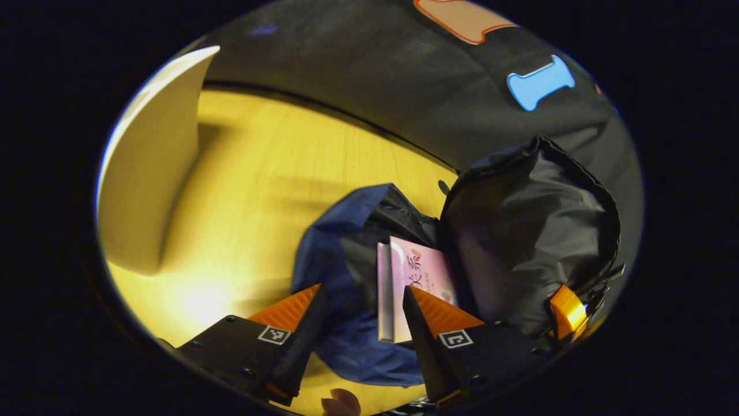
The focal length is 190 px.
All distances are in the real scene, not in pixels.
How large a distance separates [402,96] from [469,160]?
0.360 metres

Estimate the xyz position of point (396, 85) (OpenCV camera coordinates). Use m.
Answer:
(0.048, -0.251, 0.254)

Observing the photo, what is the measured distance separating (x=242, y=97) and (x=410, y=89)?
1.024 feet

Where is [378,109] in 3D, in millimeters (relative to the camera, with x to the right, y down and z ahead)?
(18, -228, 315)

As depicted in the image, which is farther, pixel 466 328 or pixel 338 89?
pixel 338 89

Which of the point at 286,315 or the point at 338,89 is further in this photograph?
the point at 338,89

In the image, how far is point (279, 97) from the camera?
0.866 ft

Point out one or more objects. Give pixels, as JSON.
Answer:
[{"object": "yellow wooden table", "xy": [242, 196]}, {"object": "pink-covered book", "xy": [413, 277]}]

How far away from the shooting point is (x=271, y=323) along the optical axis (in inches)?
2.99

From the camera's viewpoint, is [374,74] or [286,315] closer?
[286,315]

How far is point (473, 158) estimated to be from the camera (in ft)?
1.656

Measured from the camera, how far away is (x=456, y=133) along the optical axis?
38.5cm

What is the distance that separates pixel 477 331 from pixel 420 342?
3.5cm

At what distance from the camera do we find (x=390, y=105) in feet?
1.000

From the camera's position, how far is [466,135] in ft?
1.285

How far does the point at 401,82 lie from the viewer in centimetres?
24.7

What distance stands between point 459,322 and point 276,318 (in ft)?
0.361

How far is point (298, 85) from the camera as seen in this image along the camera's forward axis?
0.232 meters
